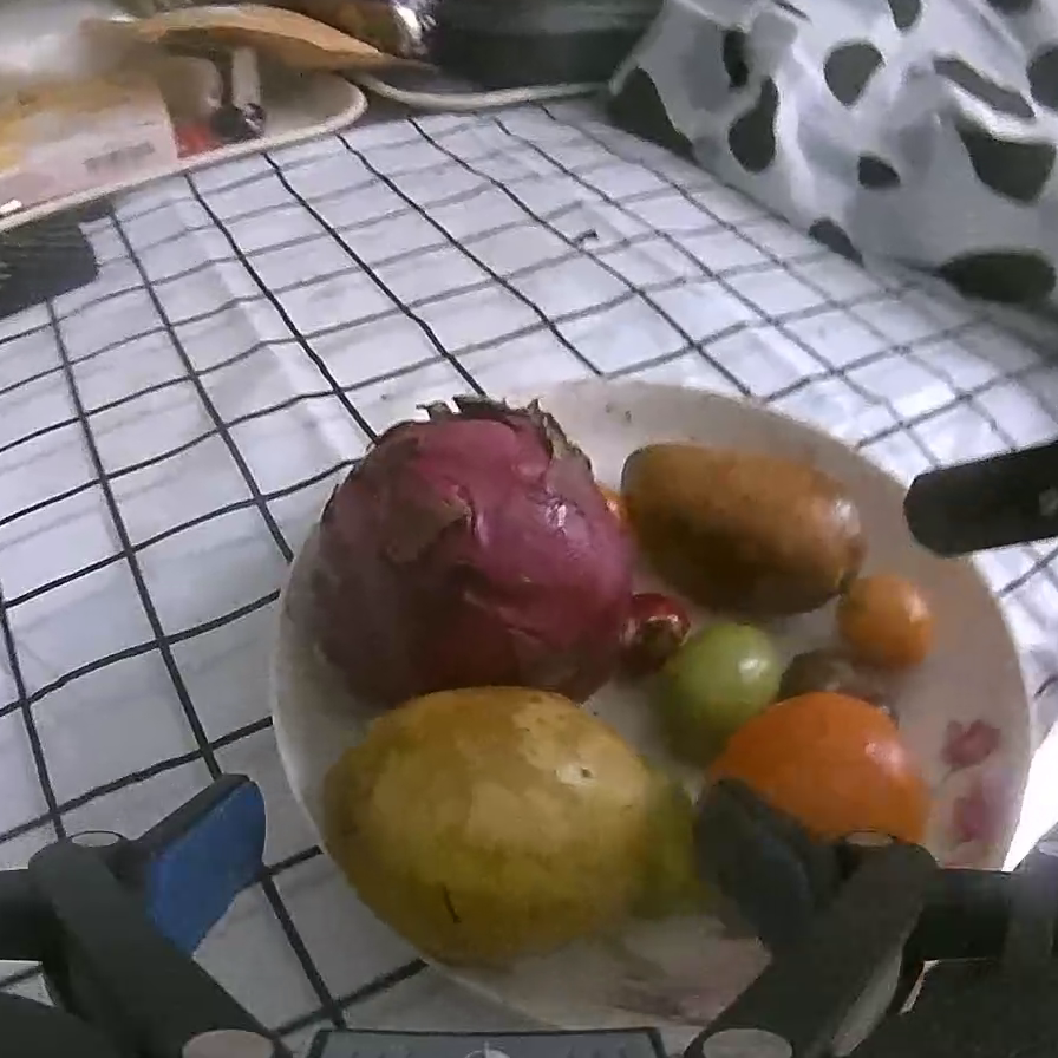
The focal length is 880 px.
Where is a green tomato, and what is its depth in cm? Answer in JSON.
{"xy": [723, 673], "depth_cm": 21.3}
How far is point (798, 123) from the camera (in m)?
0.425
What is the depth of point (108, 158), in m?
0.418
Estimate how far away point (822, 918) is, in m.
0.080
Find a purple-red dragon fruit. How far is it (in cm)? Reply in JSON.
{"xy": [481, 561], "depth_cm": 17.5}
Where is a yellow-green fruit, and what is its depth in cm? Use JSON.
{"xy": [492, 821], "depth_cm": 14.4}
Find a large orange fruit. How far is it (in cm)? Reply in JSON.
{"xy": [823, 768], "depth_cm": 17.1}
